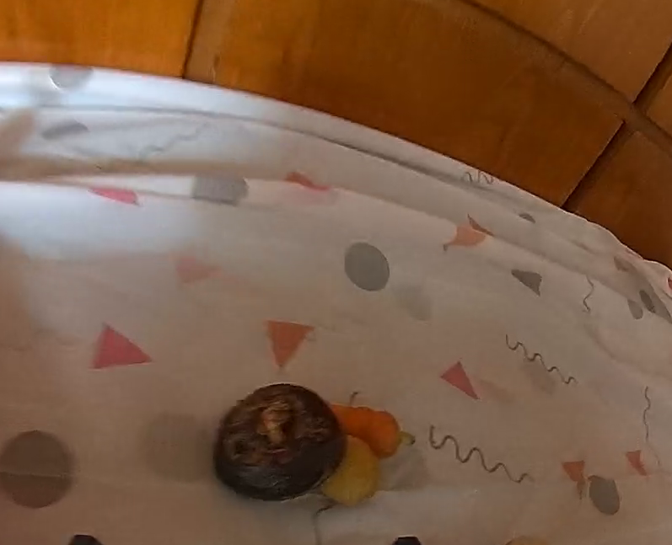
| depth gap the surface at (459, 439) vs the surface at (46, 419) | 8.7 cm |
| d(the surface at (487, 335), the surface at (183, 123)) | 24.6 cm |
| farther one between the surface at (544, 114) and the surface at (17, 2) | the surface at (544, 114) |
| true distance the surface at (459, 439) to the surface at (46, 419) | 19.5 cm |
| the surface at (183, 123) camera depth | 34.1 cm |
